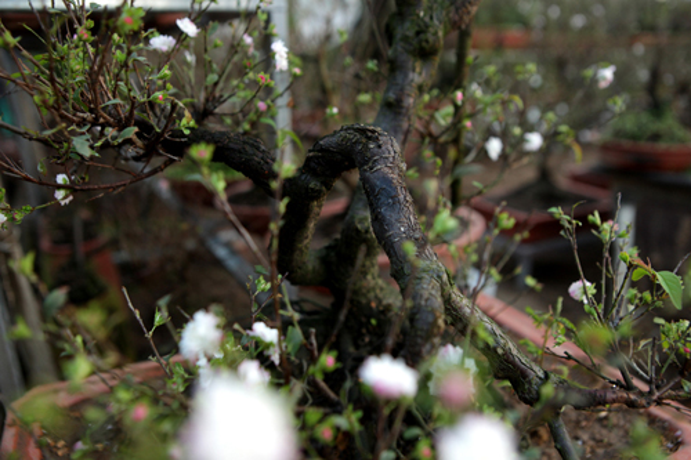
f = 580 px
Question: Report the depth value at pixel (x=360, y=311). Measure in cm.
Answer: 65.8

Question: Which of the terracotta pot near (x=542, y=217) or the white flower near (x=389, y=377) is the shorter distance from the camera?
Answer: white flower

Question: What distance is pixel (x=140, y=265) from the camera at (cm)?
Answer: 132.9

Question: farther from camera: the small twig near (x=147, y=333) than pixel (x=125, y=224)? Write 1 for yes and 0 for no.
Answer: 0

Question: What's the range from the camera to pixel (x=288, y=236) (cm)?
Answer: 58.6

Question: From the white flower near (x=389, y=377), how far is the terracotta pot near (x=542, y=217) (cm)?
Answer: 116.1

